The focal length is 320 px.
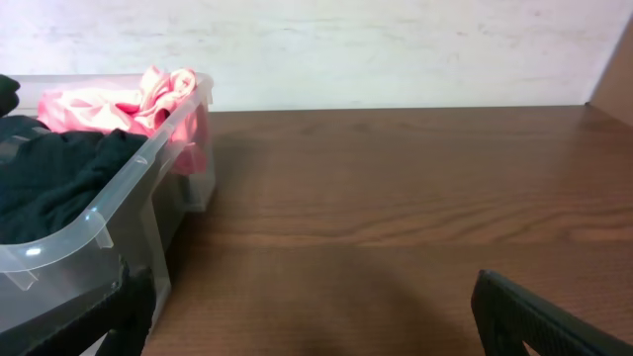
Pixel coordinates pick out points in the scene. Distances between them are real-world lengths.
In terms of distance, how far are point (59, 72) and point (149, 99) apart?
408 mm

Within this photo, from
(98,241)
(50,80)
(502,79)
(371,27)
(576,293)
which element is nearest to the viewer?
(98,241)

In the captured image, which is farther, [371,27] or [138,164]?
[371,27]

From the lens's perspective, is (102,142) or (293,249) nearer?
(102,142)

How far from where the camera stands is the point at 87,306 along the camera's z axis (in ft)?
0.224

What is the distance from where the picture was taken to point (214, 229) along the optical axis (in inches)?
13.91

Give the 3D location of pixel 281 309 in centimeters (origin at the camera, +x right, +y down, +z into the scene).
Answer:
(-2.8, 11.3, 27.4)

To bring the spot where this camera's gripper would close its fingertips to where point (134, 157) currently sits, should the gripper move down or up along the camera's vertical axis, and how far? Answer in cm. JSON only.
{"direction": "up", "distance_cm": 4.8}

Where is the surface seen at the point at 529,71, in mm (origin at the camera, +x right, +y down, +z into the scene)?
(399, -194, 587)

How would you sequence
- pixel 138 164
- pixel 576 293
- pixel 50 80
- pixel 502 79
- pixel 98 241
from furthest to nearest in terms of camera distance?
pixel 502 79
pixel 50 80
pixel 576 293
pixel 138 164
pixel 98 241

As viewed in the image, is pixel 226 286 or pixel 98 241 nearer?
pixel 98 241

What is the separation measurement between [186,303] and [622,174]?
560 millimetres

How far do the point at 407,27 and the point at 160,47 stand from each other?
0.426m

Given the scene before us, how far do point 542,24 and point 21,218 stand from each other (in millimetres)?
723

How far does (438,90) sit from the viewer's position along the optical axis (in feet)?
1.978

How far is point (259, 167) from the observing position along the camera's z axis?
45.4 cm

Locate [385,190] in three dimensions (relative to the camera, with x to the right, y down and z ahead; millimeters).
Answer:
(91, 18, 409)

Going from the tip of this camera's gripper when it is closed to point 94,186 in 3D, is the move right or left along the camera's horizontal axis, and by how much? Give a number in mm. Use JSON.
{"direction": "left", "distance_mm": 128}

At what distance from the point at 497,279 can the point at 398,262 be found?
0.235m

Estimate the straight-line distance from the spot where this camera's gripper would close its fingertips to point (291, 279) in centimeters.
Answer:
21.4

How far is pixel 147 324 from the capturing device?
0.092 meters

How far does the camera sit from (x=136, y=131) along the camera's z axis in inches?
11.86

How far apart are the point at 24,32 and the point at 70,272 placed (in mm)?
585

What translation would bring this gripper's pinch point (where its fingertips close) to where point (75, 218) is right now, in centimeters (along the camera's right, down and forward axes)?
(-12.6, -1.3, 7.4)

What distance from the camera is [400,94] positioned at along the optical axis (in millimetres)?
606

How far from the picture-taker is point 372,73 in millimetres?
583

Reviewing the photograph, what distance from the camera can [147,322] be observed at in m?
0.092
